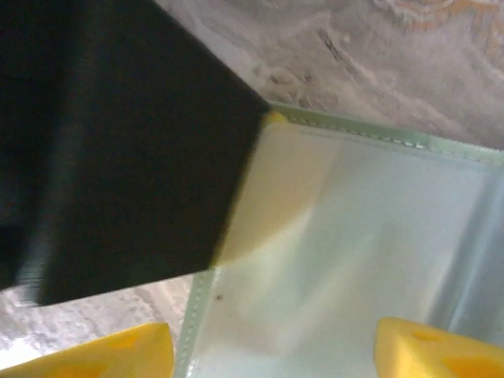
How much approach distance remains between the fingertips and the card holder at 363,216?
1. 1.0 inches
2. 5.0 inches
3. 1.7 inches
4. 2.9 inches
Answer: 1
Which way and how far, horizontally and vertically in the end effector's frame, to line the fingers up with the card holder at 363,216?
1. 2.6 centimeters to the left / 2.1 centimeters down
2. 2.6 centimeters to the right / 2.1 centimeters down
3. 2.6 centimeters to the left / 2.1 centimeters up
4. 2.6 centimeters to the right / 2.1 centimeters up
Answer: 4
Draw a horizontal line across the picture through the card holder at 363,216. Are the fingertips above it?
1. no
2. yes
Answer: 1
